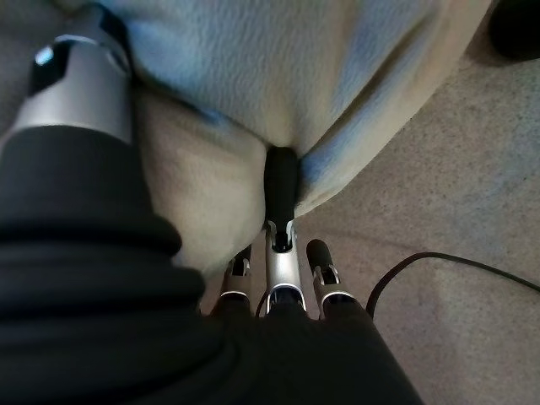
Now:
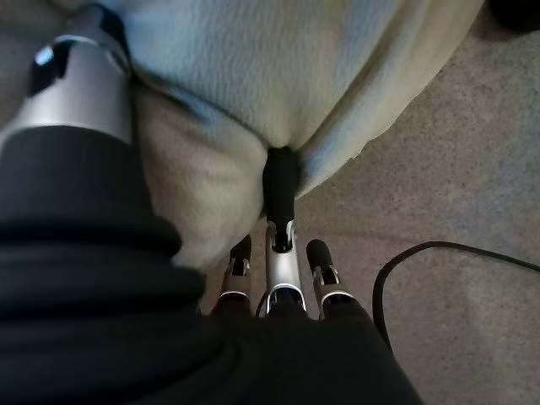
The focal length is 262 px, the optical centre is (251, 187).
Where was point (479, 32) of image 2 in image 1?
[475, 56]
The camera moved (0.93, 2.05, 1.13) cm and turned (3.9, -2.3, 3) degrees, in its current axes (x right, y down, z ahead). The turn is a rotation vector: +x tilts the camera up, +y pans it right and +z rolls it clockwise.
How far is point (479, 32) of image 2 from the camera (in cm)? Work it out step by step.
Match in image 1: (475, 56)
Lens distortion: too large to triangulate
Estimated depth ≈ 23.6 cm
